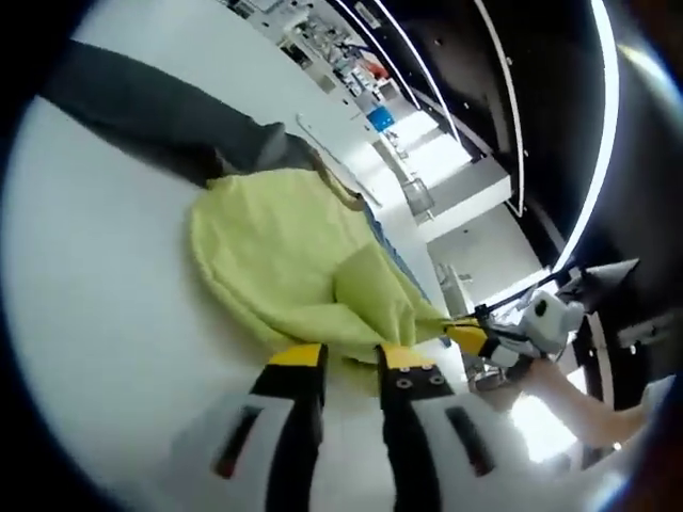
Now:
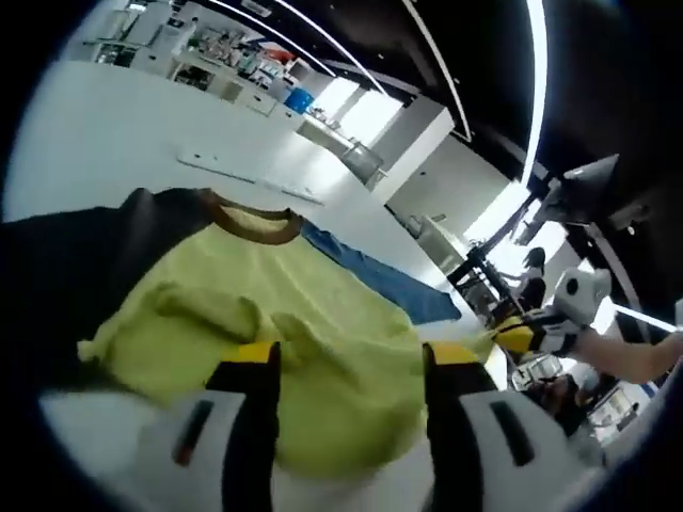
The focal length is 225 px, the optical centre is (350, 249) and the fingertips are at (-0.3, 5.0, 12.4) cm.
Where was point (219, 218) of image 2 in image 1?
[320, 170]
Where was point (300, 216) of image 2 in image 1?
[366, 202]
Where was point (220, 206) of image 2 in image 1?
[322, 164]
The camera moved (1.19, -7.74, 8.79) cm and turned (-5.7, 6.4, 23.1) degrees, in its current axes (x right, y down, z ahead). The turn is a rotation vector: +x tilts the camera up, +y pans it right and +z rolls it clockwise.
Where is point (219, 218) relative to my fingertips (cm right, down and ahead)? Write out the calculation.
Match in image 1: (320, 170)
Lens distortion: significant, but it mostly cancels in the depth
With the camera's turn undone = (320, 170) rotated by (5.7, -6.4, -23.1) degrees = (257, 167)
Shift in y = 167 - 218 = -51 px
Pixels from centre = 167 - 249 = -82 px
Depth = (focal length * move down - pixels from centre * move ahead) / shift = (225 * (-7.74) - (-82) * 8.79) / (-51) = (-1741.5 - (-720.78)) / (-51) = -1020.72 / (-51) = 20.0 cm
Right of the camera ≈ -13.4 cm
Down from the camera ≈ -3.2 cm
Offset = (right, down, depth) - fingertips = (-13.4, -3.2, 20.0) - (-0.3, 5.0, 12.4) = (-13.1, -8.2, 7.6) cm
Would closing now pinch that exact spot? no
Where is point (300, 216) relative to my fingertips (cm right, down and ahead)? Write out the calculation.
Match in image 1: (366, 202)
Lens distortion: small
With the camera's turn undone = (366, 202) rotated by (5.7, -6.4, -23.1) degrees = (317, 181)
Shift in y = 181 - 216 = -35 px
Pixels from centre = 181 - 249 = -68 px
Depth = (focal length * move down - pixels from centre * move ahead) / shift = (225 * (-7.74) - (-68) * 8.79) / (-35) = (-1741.5 - (-597.72)) / (-35) = -1143.78 / (-35) = 32.7 cm
Right of the camera ≈ -7.4 cm
Down from the camera ≈ -4.9 cm
Offset = (right, down, depth) - fingertips = (-7.4, -4.9, 32.7) - (-0.3, 5.0, 12.4) = (-7.1, -9.9, 20.3) cm
Would closing now pinch that exact spot? no
